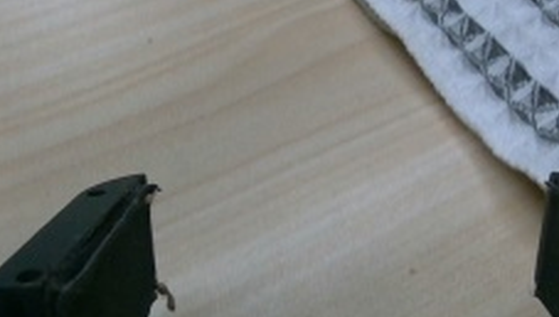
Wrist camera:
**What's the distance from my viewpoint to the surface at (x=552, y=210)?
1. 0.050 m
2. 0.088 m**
2

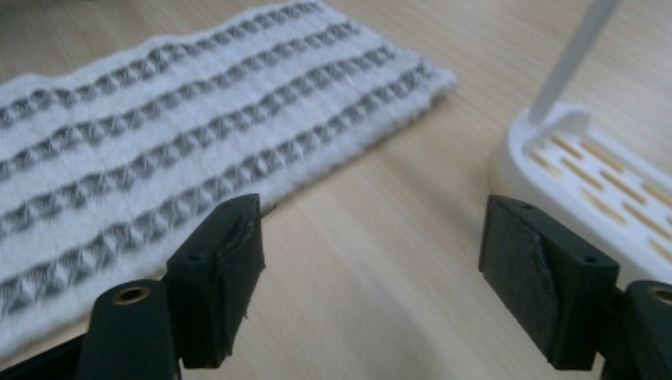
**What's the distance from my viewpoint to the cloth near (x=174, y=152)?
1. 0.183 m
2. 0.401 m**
1

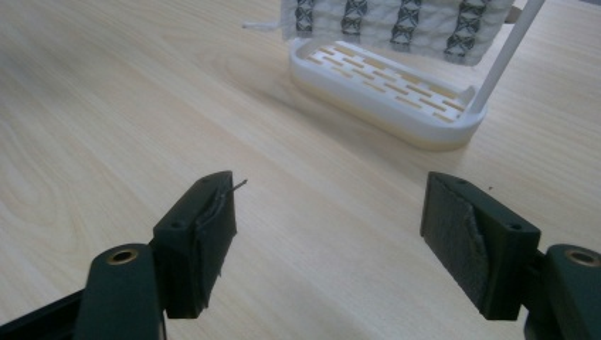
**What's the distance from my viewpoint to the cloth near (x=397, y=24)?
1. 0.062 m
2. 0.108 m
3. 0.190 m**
3

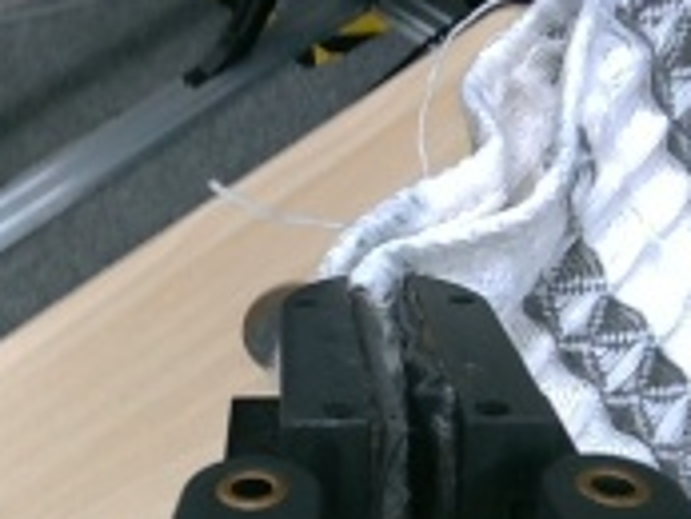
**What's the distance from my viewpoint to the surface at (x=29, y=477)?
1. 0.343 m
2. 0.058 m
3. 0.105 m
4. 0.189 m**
1

